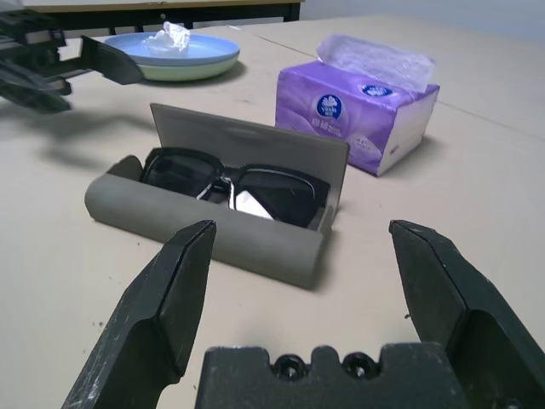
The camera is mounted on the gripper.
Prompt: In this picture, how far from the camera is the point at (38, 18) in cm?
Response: ~27.0 centimeters

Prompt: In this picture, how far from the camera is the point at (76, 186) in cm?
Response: ~25.6 centimeters

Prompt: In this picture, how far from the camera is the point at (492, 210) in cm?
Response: ~26.8 centimeters

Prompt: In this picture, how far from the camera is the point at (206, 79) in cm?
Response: ~47.5 centimeters

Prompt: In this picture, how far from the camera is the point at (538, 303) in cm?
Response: ~19.6 centimeters

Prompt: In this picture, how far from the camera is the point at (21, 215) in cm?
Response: ~22.6 centimeters

